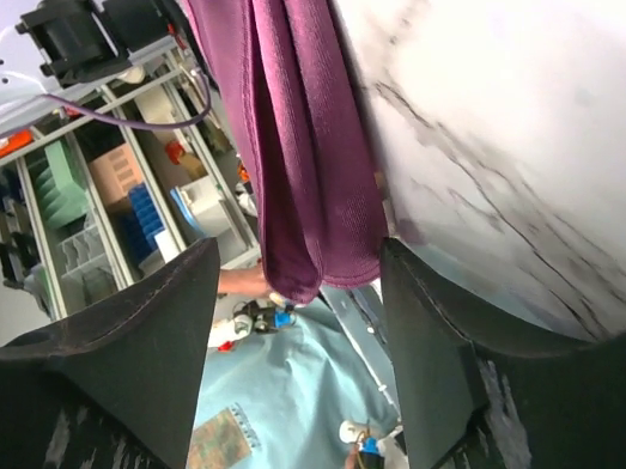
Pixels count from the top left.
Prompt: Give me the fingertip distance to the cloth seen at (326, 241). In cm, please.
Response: That's about 1.3cm.

